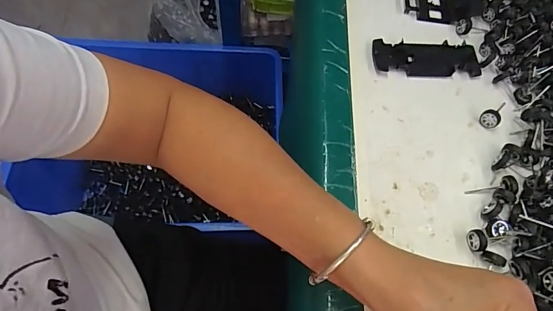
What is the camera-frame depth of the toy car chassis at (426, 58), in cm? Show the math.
Edge pixels: (372, 57), (479, 63)
Actual span across the line of sight ≈ 12.4 cm
Span in pixels = √((479 − 372)² + (63 − 57)²) = 107 px
Focal length ≈ 380 px
Distance = focal length × actual span / span in pixels = 380 × 12.4 / 107 = 44.0 cm
